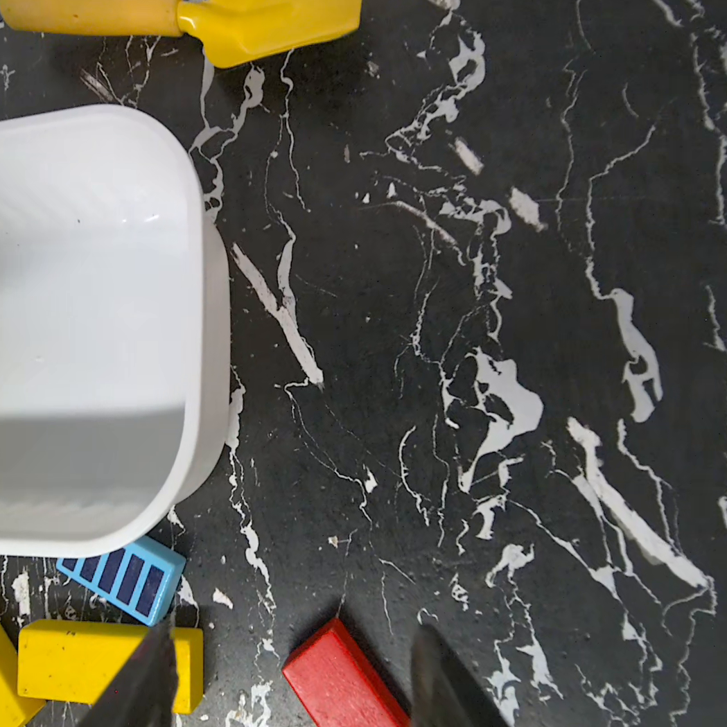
<question>Packing a shelf left to right in the order shown in the photo, does the red wooden bar at (x=355, y=690) go in before or after the yellow bar at (x=80, y=658)?</question>
<answer>after</answer>
<question>Suppose the photo fades out column by column, beginning on the left. Is the tray at (x=53, y=287) gone before the middle of the picture?</question>
<answer>yes</answer>
<question>To approach the tray at (x=53, y=287), should a gripper at the image's centre head right or left in the picture?</question>
<answer>left</answer>
<question>If a cursor that belongs on the yellow plastic shovel at (x=181, y=14) sat on the red wooden bar at (x=355, y=690) instead, which way would it be off, right or left?</question>
<answer>right</answer>
